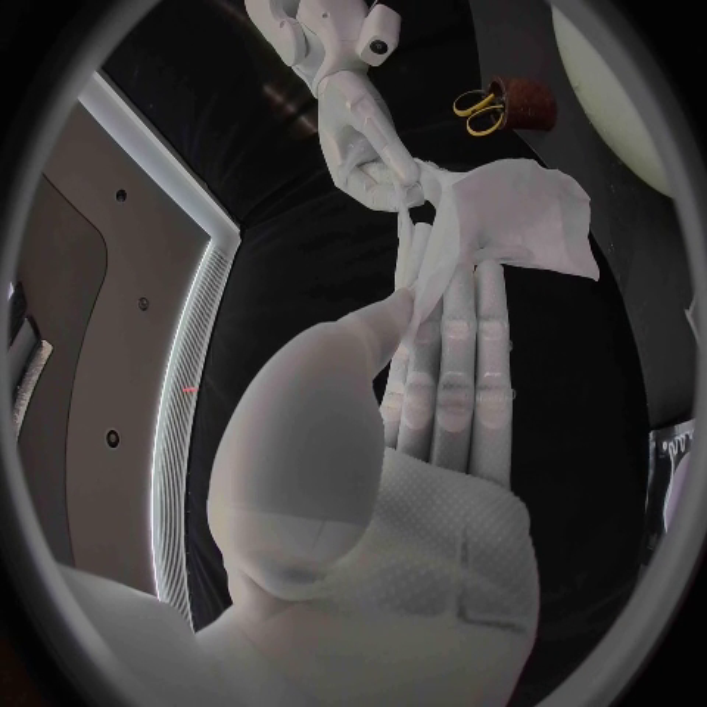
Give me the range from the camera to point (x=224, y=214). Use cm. Estimated at 115.0 centimeters.
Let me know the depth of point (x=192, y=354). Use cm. Close to 100.3 centimeters.
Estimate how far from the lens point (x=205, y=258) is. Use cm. Depth: 106.3 centimeters.
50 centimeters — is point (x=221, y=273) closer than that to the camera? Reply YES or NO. NO
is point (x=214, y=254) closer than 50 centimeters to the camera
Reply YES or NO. NO
